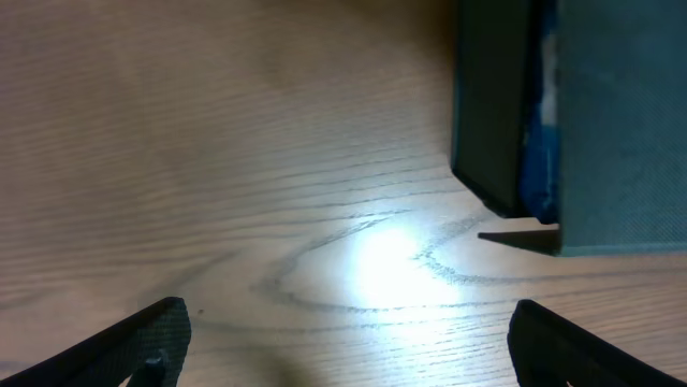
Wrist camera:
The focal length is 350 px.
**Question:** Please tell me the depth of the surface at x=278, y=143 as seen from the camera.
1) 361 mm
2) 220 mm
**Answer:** 2) 220 mm

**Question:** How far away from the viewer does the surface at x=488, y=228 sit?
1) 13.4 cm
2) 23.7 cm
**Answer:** 2) 23.7 cm

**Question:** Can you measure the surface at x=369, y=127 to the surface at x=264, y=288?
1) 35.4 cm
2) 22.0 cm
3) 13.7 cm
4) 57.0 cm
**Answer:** 3) 13.7 cm

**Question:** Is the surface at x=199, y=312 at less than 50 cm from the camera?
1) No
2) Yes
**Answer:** 2) Yes

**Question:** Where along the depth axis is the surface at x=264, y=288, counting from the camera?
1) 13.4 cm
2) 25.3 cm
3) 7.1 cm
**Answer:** 2) 25.3 cm

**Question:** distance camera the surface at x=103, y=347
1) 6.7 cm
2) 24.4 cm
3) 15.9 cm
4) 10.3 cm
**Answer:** 1) 6.7 cm

